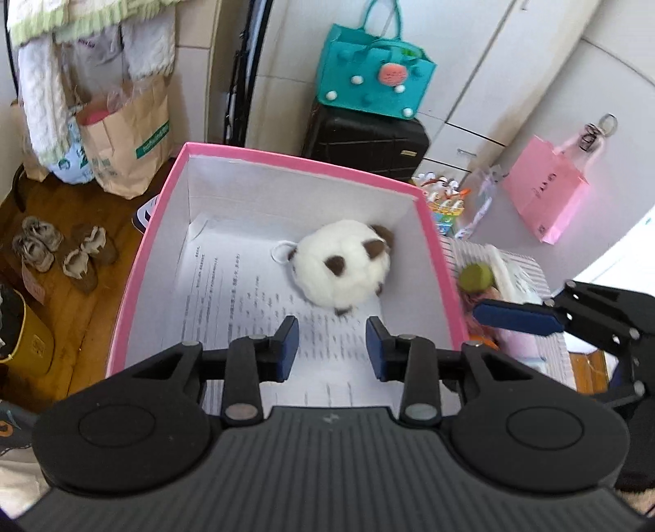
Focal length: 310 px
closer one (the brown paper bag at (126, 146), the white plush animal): white plush animal
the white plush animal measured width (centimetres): 7.0
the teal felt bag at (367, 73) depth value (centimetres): 67.7
